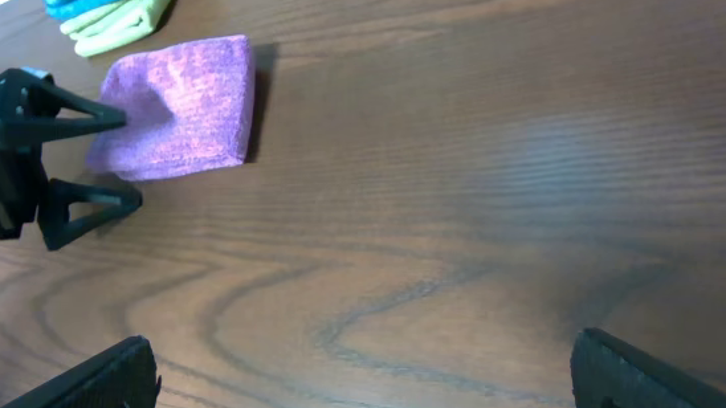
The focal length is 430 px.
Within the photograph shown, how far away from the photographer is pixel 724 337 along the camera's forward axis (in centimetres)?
18.4

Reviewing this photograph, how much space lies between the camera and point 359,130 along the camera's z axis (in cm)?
31.3

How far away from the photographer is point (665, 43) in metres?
0.25

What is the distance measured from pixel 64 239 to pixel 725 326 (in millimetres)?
435

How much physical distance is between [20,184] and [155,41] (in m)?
0.26

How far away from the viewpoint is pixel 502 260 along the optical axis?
234 mm

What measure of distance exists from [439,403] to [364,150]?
16.8cm

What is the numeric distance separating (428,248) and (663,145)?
134 millimetres

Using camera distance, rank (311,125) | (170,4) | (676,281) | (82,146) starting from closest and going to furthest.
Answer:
(676,281) → (311,125) → (82,146) → (170,4)

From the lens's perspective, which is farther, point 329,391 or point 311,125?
point 311,125

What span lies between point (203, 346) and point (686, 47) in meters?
0.35

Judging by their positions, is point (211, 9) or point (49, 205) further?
point (211, 9)

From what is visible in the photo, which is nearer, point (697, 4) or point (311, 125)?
point (697, 4)

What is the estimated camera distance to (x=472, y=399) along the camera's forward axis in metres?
0.21

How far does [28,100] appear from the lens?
0.958 feet

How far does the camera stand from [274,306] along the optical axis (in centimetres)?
28.1

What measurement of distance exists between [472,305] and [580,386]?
13.9 cm

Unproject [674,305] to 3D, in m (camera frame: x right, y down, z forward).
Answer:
(0.141, 0.046, 0.195)

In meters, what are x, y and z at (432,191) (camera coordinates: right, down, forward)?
(0.043, -0.008, 0.269)

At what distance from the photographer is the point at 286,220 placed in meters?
0.31

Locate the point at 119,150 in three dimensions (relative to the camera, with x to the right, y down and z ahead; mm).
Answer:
(-203, -45, 354)

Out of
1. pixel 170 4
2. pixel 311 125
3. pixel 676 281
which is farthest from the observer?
pixel 170 4

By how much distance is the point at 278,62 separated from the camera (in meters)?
0.38
